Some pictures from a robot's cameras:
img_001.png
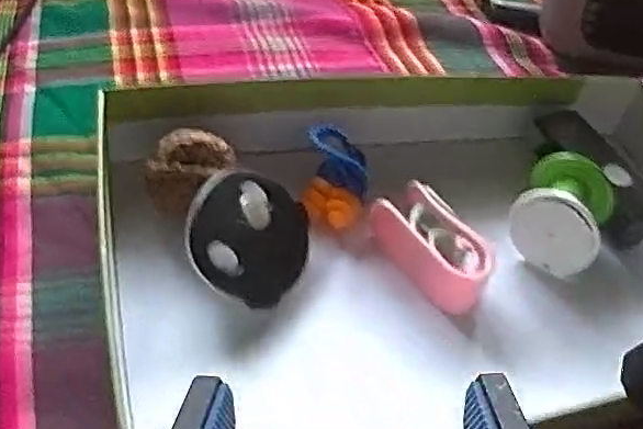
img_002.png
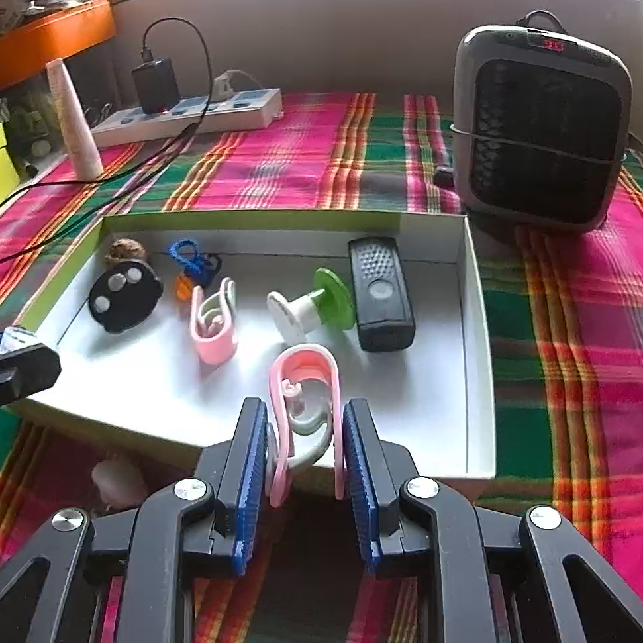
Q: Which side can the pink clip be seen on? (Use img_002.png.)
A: Left.
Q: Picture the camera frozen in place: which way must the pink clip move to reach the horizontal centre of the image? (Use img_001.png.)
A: Left.
